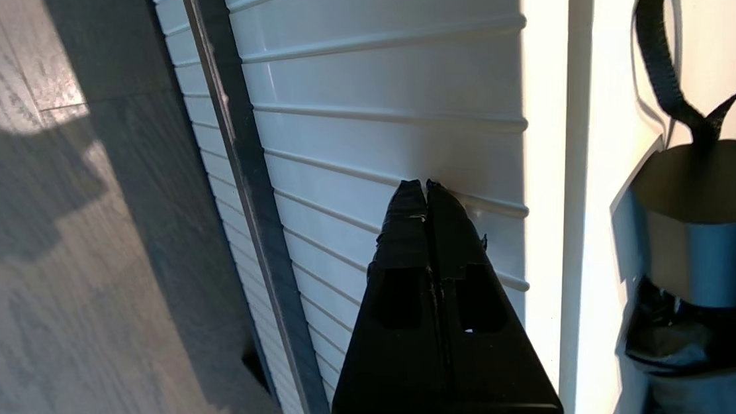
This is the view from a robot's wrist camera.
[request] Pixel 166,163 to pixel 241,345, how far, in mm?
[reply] 244
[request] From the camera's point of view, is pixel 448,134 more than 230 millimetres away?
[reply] No
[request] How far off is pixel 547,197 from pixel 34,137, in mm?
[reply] 433
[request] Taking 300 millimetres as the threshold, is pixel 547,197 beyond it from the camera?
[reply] No
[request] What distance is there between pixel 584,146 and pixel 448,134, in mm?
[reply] 38
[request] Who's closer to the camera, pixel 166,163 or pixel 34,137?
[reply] pixel 34,137
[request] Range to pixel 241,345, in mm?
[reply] 541
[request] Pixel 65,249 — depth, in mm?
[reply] 409
